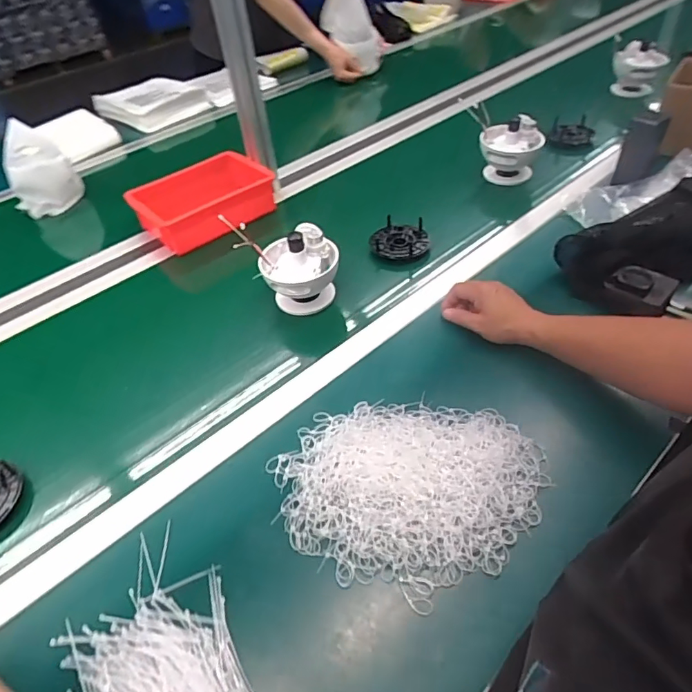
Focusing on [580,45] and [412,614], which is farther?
[580,45]

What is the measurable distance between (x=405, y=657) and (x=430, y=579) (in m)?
0.070

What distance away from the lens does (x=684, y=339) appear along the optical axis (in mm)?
520

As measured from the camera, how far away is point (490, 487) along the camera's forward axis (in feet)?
1.697

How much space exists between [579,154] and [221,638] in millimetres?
1113

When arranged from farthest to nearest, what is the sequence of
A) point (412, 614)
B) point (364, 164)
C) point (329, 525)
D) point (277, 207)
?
point (364, 164)
point (277, 207)
point (329, 525)
point (412, 614)

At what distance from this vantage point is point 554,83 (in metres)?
1.440

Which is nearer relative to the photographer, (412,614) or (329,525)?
(412,614)

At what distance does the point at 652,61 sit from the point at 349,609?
1.389 metres

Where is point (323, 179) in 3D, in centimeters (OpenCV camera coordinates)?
(-4.8, -35.6, 106.2)

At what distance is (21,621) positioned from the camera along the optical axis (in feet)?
1.570

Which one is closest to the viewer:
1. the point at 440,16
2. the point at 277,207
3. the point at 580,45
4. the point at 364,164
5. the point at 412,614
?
the point at 412,614

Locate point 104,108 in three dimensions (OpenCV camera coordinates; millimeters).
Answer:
(-685, -675, 1405)

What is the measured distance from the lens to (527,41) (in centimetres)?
227.3

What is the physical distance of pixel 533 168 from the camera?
1.036 meters

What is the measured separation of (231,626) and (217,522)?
0.105 meters

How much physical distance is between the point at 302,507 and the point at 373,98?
1.352 metres

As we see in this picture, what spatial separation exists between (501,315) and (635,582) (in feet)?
1.364

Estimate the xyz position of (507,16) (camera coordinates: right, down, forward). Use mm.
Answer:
(689, -1406, 2116)

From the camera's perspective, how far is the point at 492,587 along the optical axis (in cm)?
46.9

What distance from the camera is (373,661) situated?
0.430 m

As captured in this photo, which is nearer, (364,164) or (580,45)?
(364,164)

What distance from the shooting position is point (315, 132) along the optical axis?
1680 millimetres
